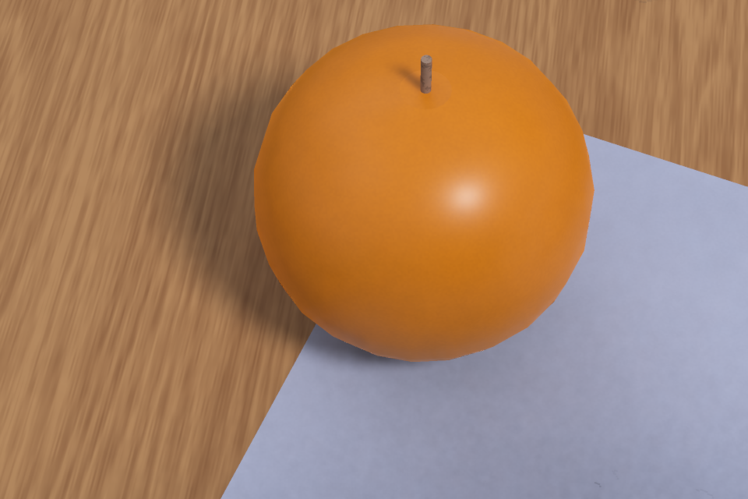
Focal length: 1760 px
How far from the camera would you say the spot at (641, 347) is in meters? Tell me briefly. Answer: Its depth is about 0.451 m.
At what distance from the camera does the spot at (154, 451) appear in meters? Tell me briefly. Answer: Looks like 0.434 m.
distance from the spot at (641, 347) to the spot at (511, 42) in meters? Tell me briefly. Answer: I'd say 0.110 m.
